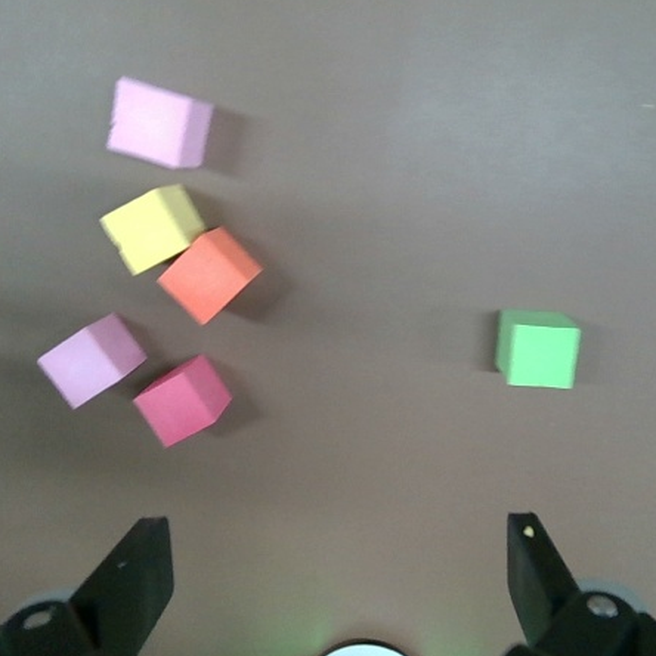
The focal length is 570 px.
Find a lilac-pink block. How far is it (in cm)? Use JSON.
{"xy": [101, 355], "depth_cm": 54.3}
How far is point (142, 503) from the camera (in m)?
0.656
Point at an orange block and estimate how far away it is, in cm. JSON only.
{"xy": [216, 268], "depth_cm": 52.1}
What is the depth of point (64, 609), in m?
0.105
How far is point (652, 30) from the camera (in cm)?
50.7
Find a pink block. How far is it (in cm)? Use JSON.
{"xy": [189, 396], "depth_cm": 55.4}
